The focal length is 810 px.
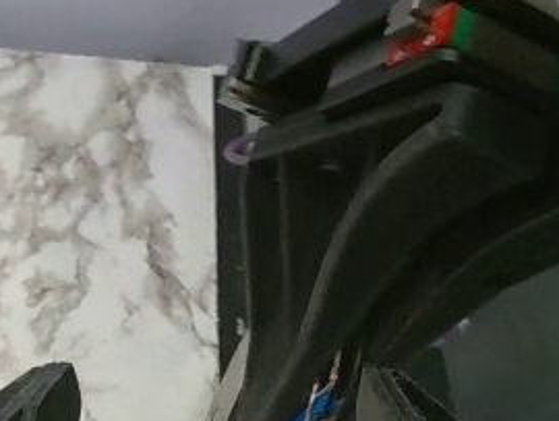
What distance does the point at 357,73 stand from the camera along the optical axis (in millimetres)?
173

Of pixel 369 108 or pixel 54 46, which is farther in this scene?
pixel 54 46

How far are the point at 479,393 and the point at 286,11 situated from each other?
1.302ft

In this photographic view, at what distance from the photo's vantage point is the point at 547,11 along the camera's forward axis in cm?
14.8

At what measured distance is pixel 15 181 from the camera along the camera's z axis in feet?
2.022

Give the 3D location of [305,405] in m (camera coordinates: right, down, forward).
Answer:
(0.007, 0.051, 0.208)

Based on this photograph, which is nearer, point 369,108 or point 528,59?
point 528,59

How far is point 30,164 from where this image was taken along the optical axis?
632 mm

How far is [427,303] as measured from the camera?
7.47 inches

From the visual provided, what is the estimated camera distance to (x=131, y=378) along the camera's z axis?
1.665 feet

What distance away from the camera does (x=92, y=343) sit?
0.522 metres

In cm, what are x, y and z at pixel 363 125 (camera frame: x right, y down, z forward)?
(1.7, -1.7, 17.1)

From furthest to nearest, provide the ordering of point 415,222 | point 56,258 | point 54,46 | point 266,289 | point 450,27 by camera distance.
point 54,46
point 56,258
point 266,289
point 415,222
point 450,27

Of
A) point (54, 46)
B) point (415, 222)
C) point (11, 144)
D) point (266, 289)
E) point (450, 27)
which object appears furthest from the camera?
point (54, 46)

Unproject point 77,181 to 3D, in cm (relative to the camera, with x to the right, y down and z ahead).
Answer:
(-15.6, -2.2, 62.8)

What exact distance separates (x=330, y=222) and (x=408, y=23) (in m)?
0.071

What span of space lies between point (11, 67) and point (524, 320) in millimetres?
478

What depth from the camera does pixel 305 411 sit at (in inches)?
8.22

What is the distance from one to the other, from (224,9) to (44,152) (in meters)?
0.224

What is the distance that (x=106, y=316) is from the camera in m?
0.540

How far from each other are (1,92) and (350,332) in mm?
571

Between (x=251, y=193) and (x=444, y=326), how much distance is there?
0.067 meters

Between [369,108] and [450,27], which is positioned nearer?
[450,27]
